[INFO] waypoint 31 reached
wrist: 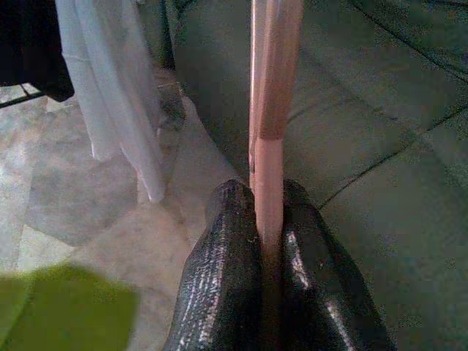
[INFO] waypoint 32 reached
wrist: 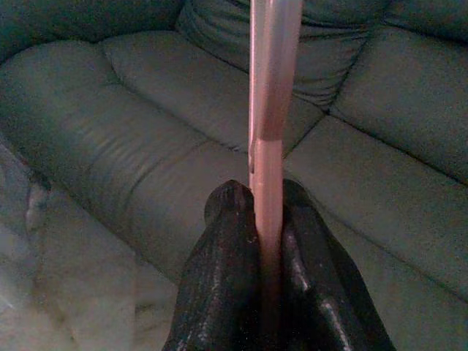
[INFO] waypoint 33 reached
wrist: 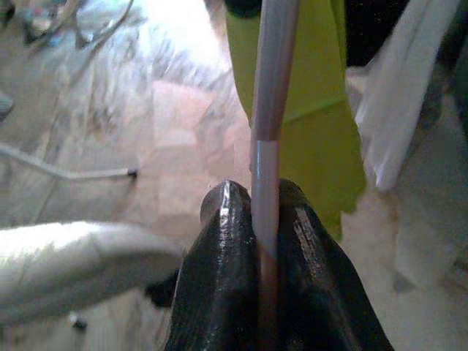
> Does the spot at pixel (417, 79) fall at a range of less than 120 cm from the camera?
Yes.
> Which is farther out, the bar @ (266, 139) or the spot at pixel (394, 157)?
Out of the bar @ (266, 139) and the spot at pixel (394, 157), the one further from the camera is the spot at pixel (394, 157).
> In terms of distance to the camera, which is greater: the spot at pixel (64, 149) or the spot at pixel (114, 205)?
Of the pair the spot at pixel (64, 149) and the spot at pixel (114, 205), the one farther out is the spot at pixel (64, 149).
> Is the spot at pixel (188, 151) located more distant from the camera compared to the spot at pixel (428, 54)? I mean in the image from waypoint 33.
Yes.
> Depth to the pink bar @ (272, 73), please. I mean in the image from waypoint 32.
The range from the camera to the pink bar @ (272, 73) is 6.1 cm.
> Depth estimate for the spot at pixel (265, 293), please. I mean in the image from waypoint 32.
In camera coordinates, the spot at pixel (265, 293) has a depth of 6.6 cm.
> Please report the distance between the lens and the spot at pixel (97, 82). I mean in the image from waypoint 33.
The z-distance from the camera to the spot at pixel (97, 82) is 128.7 cm.
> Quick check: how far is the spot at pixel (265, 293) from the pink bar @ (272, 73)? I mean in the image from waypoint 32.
The pink bar @ (272, 73) lies at a distance from the spot at pixel (265, 293) of about 4.8 cm.
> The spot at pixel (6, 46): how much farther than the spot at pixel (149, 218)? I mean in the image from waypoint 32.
Seen from the camera, the spot at pixel (6, 46) lies further off than the spot at pixel (149, 218) by about 10.4 cm.
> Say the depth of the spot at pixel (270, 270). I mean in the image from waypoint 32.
The distance between the lens and the spot at pixel (270, 270) is 6.7 cm.
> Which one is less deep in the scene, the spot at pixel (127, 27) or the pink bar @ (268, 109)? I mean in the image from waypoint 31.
Between the spot at pixel (127, 27) and the pink bar @ (268, 109), the one more in the foreground is the pink bar @ (268, 109).
